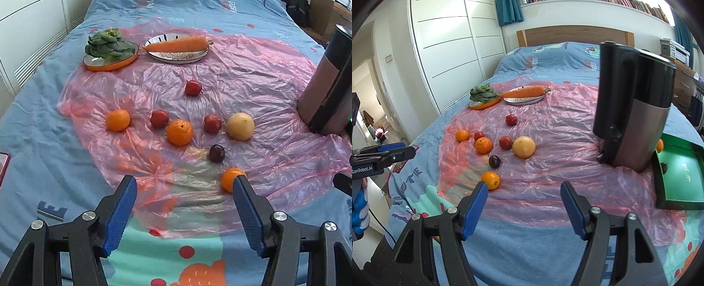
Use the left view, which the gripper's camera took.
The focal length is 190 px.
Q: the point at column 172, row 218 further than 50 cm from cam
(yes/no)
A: No.
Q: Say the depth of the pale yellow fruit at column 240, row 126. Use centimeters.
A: Roughly 31.2 cm.
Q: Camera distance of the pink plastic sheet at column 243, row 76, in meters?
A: Roughly 0.428 m.
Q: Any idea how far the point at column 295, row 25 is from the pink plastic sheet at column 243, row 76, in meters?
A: Roughly 1.126 m.
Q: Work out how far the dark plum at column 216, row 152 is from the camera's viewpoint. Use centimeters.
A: Roughly 29.3 cm.
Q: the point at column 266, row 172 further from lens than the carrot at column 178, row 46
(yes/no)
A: No.
